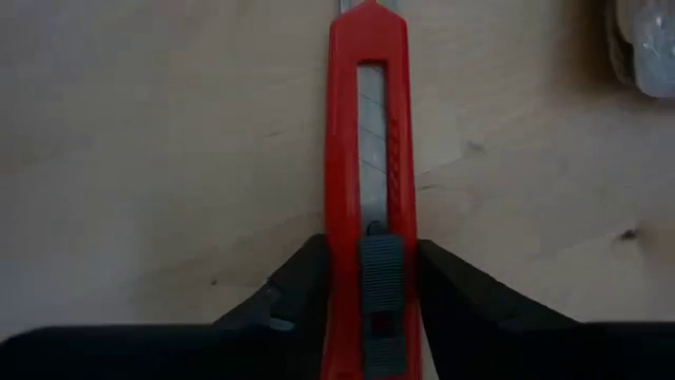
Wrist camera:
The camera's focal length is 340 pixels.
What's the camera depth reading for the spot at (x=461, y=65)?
10.9 centimetres

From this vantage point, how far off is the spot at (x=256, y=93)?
10.2 centimetres

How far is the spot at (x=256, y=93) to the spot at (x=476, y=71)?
7.0 centimetres

